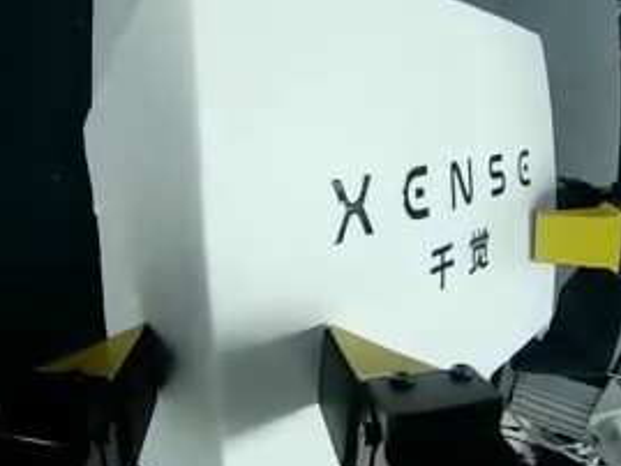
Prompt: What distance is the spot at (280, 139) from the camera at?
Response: 104 millimetres

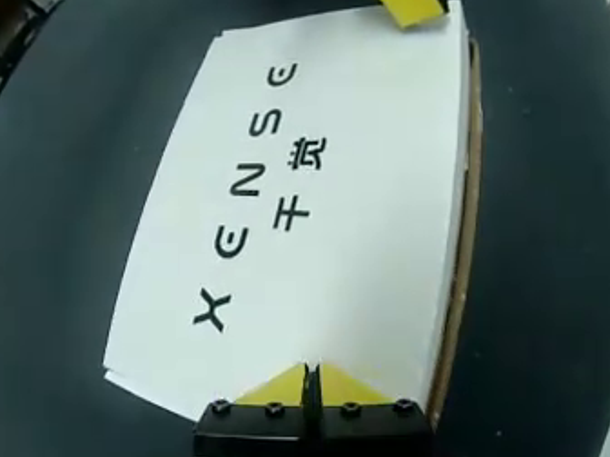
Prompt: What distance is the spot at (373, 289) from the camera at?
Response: 121 millimetres

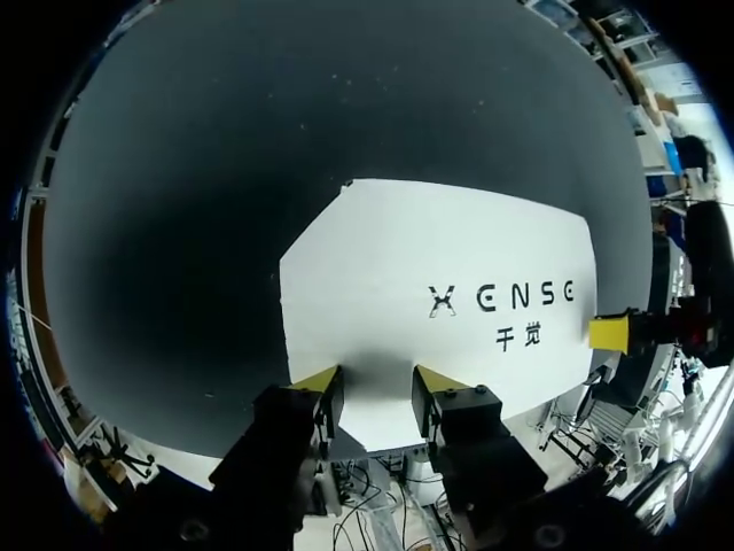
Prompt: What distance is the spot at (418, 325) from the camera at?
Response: 122 millimetres

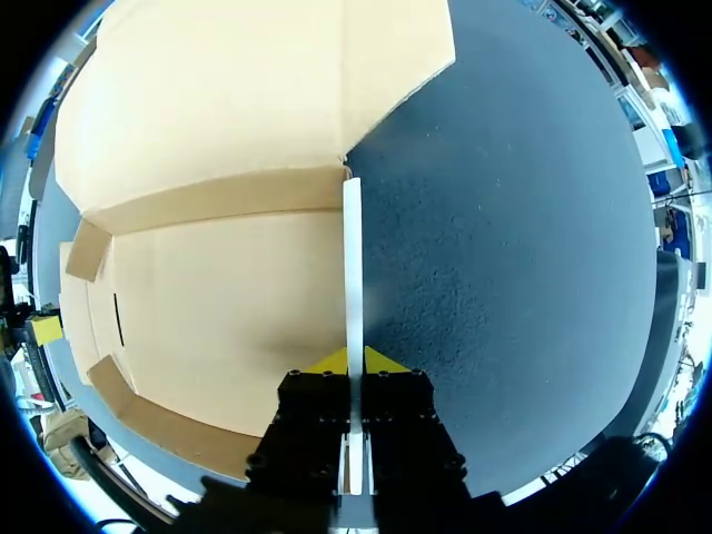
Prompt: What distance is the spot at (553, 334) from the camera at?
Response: 112 millimetres

